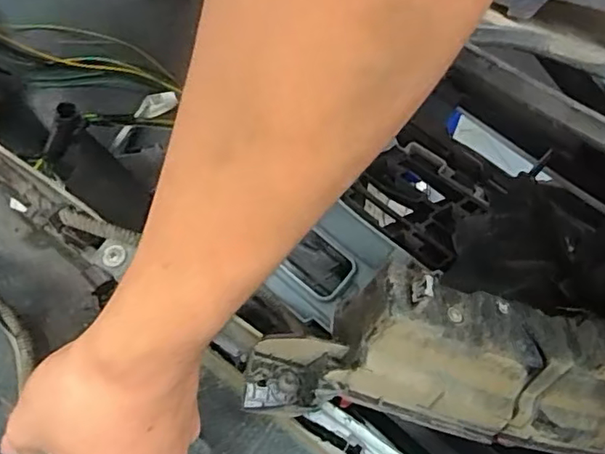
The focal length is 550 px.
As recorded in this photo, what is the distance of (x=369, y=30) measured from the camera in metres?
0.143

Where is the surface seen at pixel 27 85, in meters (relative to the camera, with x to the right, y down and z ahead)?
(-0.234, -0.120, 0.520)

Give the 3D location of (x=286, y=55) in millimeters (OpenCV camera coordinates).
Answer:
(-3, -46, 156)

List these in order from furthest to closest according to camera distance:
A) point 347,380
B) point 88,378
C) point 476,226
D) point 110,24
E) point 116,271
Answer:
point 110,24 → point 476,226 → point 116,271 → point 347,380 → point 88,378

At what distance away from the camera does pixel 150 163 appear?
0.471 meters

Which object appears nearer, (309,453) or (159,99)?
(309,453)

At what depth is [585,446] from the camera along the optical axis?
30.4cm

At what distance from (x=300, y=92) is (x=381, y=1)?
0.033 metres

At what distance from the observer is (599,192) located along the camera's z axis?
43.9cm

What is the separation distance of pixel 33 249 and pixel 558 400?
352 mm

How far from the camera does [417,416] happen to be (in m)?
0.285

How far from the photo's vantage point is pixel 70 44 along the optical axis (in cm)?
52.4

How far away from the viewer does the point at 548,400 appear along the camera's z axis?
0.291 metres

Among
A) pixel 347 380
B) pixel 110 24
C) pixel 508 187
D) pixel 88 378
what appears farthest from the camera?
pixel 110 24

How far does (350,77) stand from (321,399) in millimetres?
177

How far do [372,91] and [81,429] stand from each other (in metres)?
0.180

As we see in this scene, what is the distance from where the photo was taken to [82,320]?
0.367 meters

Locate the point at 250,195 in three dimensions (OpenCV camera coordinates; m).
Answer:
(-0.015, -0.009, 0.176)

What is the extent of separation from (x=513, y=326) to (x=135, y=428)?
0.627 feet

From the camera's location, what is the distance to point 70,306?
0.372m

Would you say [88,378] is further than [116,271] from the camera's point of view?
No

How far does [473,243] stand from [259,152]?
9.19 inches
